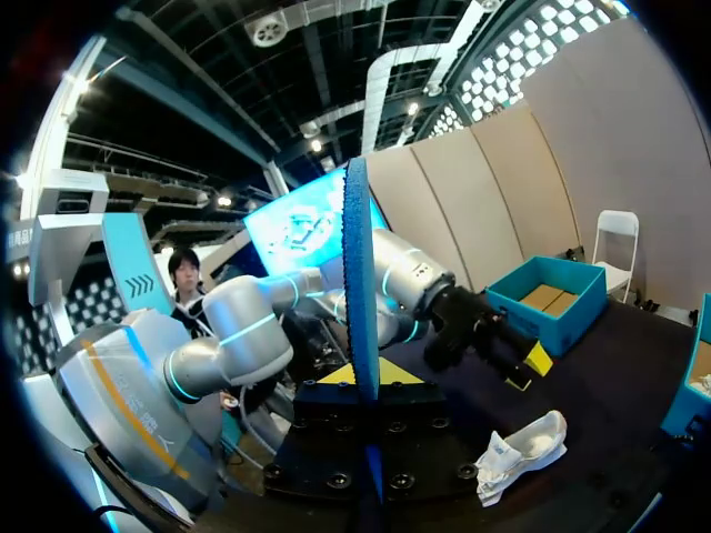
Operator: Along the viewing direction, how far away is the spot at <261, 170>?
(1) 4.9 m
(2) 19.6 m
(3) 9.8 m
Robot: 1
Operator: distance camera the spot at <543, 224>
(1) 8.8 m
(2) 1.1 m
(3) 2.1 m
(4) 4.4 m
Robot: 3
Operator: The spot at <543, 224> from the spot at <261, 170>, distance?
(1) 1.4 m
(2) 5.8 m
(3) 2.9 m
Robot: 2
